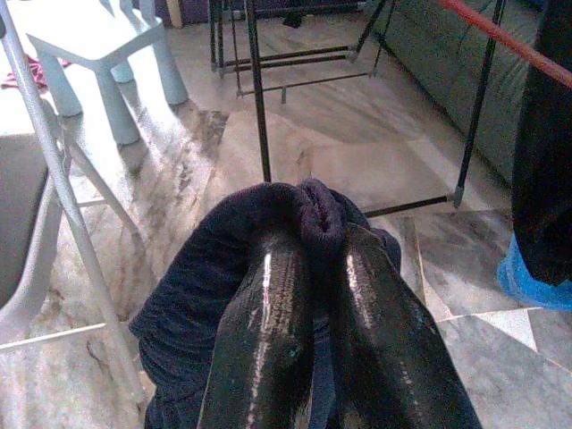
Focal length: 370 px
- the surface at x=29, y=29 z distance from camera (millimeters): 1005
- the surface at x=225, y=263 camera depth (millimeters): 98
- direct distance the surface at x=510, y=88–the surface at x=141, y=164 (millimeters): 1045
